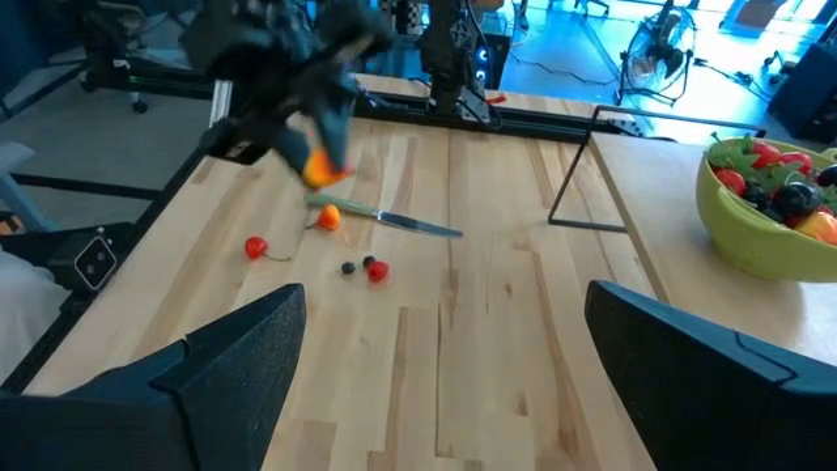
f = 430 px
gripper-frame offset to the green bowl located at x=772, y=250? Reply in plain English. It's 243 mm right, 60 mm down and 181 mm forward in the gripper's frame.
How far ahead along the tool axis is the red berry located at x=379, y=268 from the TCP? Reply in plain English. Roughly 350 mm.
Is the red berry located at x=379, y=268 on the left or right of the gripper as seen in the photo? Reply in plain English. I'd say left.
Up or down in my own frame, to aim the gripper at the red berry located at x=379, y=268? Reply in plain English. For pointing at the red berry located at x=379, y=268, the required vertical shift in the gripper's own frame is down.
